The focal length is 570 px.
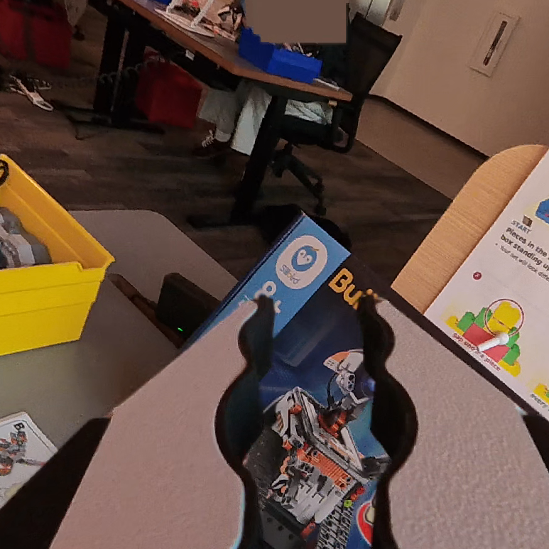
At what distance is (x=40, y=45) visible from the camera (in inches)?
150.85

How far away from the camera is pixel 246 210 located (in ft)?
9.216

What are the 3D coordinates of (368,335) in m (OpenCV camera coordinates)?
(0.021, 0.014, 0.124)

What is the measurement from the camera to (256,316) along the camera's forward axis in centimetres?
12.4

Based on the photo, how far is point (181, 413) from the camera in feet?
0.310

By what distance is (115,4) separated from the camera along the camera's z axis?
2.830 m

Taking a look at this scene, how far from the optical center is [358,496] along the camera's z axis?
357 mm

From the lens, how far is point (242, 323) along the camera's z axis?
0.121 meters

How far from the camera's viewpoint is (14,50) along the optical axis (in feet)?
12.274

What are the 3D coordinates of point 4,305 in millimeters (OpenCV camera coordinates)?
(-222, 31, 503)

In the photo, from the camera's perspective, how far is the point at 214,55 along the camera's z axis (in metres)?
2.285
